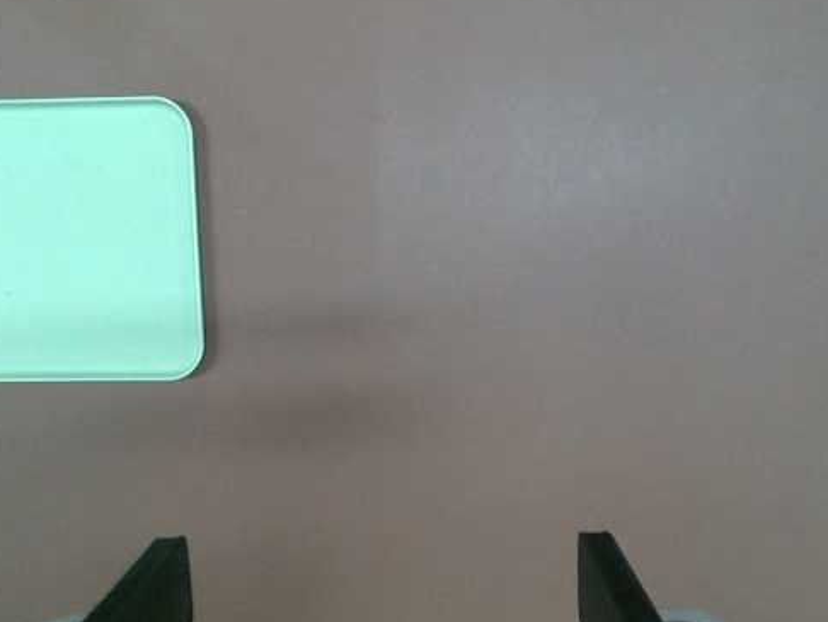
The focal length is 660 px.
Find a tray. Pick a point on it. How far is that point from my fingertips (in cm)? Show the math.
Where the fingertips would meet: at (385, 544), depth ~ 16.4 cm
Tray: at (40, 259), depth ~ 62.8 cm
Forward = object depth - fingertip depth = 62.8 - 16.4 = 46.4 cm
Right of the fingertips ~ -36.2 cm
Down from the fingertips ~ -10.2 cm
Straight-line distance = sqrt(forward**2 + right**2 + down**2) = sqrt(46.4**2 + (-36.2)**2 + (-10.2)**2) = 59.7 cm
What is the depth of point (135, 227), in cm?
62.2
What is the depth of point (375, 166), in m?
0.613
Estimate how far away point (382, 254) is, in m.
0.624
